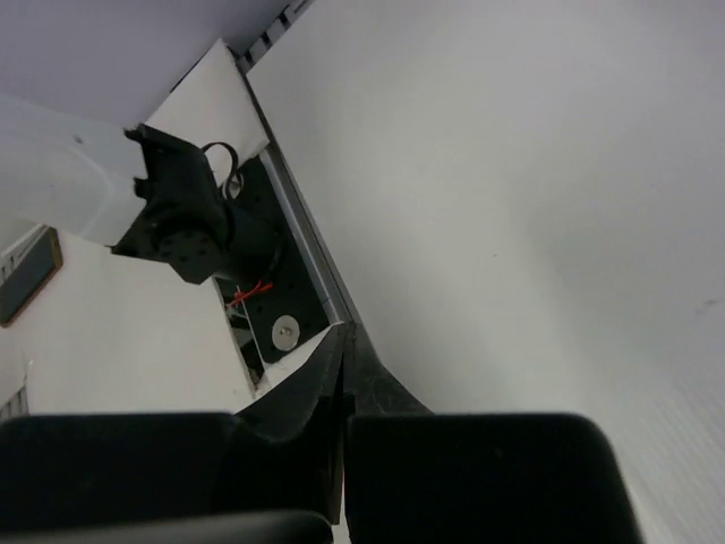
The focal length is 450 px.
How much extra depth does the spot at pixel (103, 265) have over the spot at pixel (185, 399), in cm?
12.8 cm
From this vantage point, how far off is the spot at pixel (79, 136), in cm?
24.8 cm
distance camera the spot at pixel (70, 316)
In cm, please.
58.4 cm
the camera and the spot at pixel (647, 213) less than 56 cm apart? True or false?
true
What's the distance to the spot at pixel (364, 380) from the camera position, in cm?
9.5 cm
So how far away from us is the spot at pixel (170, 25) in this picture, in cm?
48.7 cm
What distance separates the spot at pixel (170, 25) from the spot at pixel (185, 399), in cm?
40.1 cm
